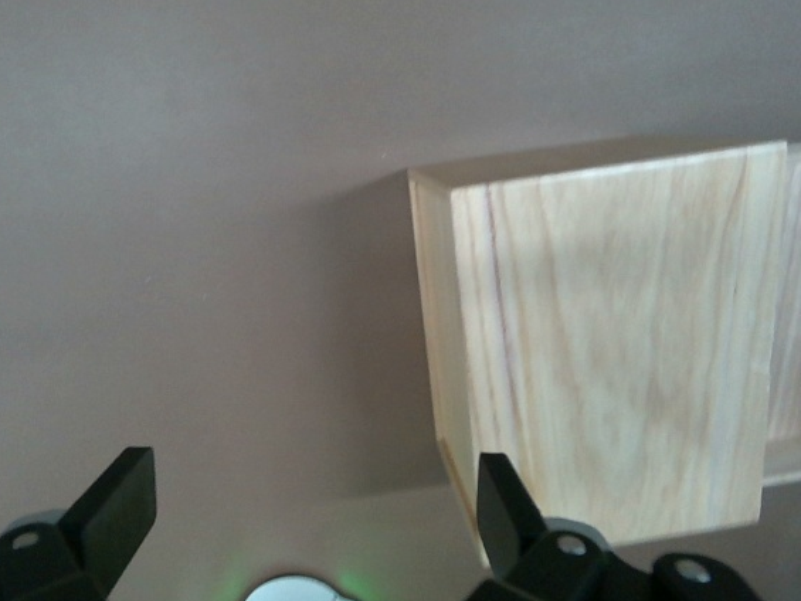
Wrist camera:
The box seen at (603, 342) — left of the gripper or not? Answer yes or no. Answer: No
How much more must the gripper move forward for its fingers to be level with the box seen at (603, 342)? Use centimeters. Answer: 27.9
